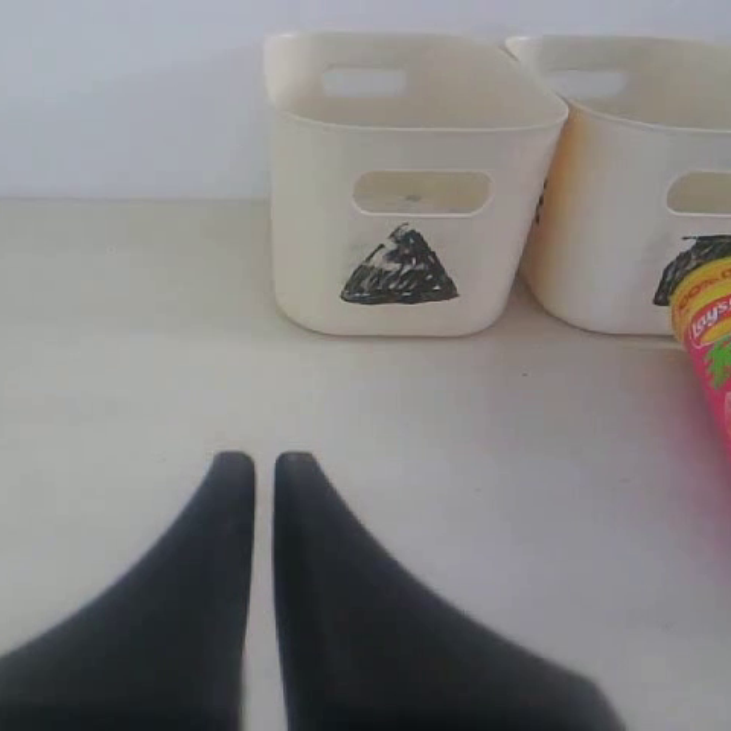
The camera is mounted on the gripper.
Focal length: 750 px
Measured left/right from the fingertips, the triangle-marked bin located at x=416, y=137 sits 0.07 m to the right.
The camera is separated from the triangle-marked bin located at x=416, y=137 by 0.39 m.
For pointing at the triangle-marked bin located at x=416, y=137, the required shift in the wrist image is up.
